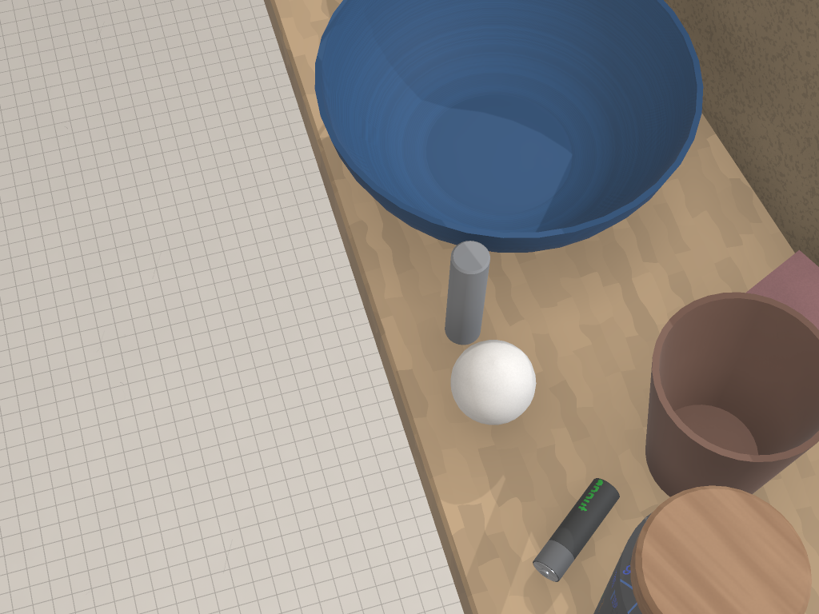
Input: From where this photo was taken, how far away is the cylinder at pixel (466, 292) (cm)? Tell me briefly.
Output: The depth of the cylinder at pixel (466, 292) is 60.9 centimetres.
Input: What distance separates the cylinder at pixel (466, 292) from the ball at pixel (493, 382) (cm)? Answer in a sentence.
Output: The cylinder at pixel (466, 292) and the ball at pixel (493, 382) are 4.3 centimetres apart.
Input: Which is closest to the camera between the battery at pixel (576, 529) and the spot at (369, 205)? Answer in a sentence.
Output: Looking at the battery at pixel (576, 529) and the spot at (369, 205), what sits nearer the lens is the battery at pixel (576, 529).
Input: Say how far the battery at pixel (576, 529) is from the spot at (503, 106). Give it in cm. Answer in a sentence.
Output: The segment joining the battery at pixel (576, 529) and the spot at (503, 106) has a length of 24.6 centimetres.
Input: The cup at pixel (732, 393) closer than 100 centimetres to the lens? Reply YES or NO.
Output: YES
